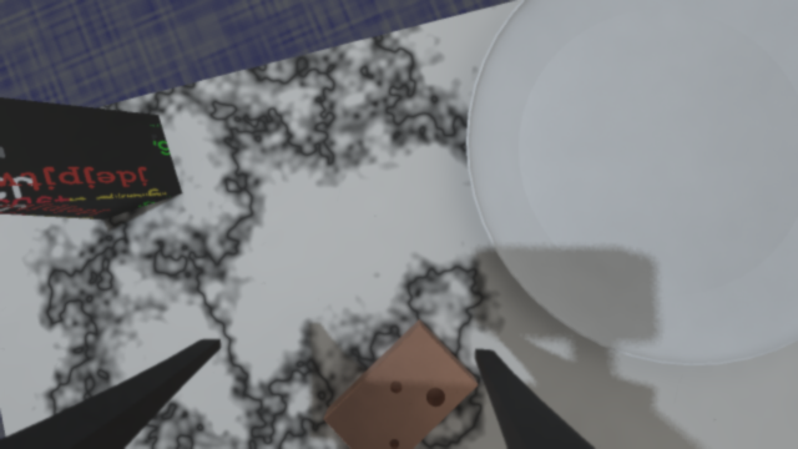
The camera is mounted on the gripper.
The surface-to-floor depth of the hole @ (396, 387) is 4 millimeters.
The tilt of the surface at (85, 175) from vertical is 35°.
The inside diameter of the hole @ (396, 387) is 7 millimeters.
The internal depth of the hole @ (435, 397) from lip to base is 8 millimeters.
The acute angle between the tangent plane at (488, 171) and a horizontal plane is 22°.
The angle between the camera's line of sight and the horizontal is 88°.
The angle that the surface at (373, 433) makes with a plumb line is 90°.
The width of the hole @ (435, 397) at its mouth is 10 millimeters.
